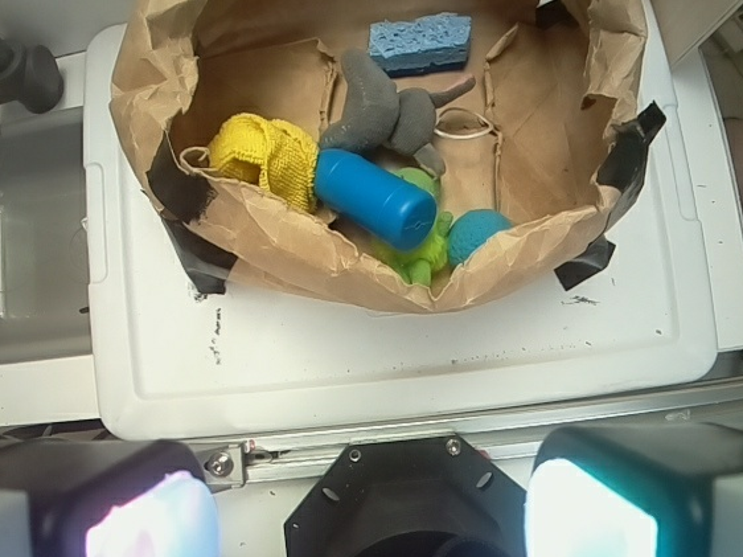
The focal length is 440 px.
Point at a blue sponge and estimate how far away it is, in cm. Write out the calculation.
Pixel: (419, 41)
Opposite edges: (418, 19), (425, 74)
Span in pixels = √((425 - 418)² + (74 - 19)²) = 55 px
Actual span ≈ 3.3 cm
Distance = focal length · actual span / span in pixels = 440 · 3.3 / 55 = 26.4 cm
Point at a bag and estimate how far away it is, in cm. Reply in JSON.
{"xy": [349, 273], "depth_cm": 15.5}
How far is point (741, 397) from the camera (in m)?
0.270
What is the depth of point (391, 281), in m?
0.149
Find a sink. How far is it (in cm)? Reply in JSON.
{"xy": [19, 254], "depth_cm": 33.1}
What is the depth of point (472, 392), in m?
0.272
